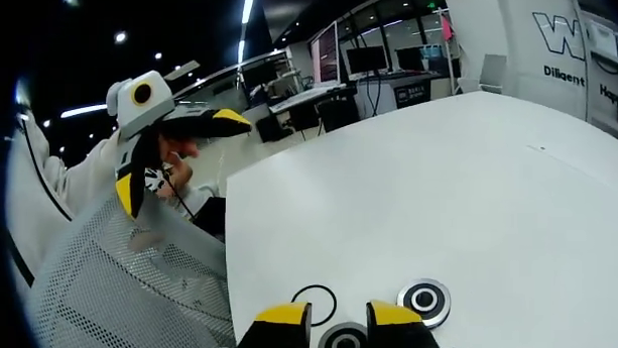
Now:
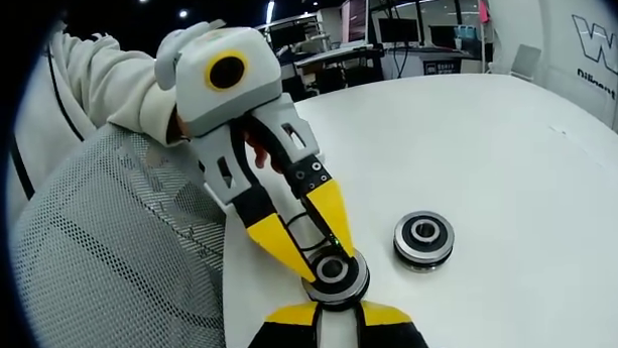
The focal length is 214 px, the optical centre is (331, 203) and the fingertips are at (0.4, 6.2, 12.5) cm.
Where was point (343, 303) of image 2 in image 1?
out of view
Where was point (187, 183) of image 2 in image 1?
[180, 254]
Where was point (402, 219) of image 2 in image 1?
[402, 290]
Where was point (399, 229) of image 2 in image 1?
[400, 300]
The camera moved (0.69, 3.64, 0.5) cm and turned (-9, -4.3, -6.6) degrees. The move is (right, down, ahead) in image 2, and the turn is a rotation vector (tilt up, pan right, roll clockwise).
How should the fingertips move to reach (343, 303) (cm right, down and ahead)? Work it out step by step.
Same point in image 1: out of view, so can't triangulate
Estimated depth ~ 11.3 cm
Right of the camera ~ 0.7 cm
Down from the camera ~ 5.7 cm
Offset = (right, down, depth) - fingertips = (0.7, 5.7, 11.3) - (0.4, 6.2, 12.5) = (0.3, -0.5, -1.2) cm
If I closed now, would that point be between the fingertips? yes
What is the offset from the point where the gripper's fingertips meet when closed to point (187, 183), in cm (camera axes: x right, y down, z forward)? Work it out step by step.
Same point in image 1: (180, 254)
Lens distortion: too large to triangulate
Estimated depth ~ 24.5 cm
Right of the camera ~ -19.8 cm
Down from the camera ~ -2.7 cm
Offset = (right, down, depth) - fingertips = (-19.8, -2.7, 24.5) - (0.4, 6.2, 12.5) = (-20.2, -8.9, 12.0) cm
If I closed now, would that point be between the fingertips? no
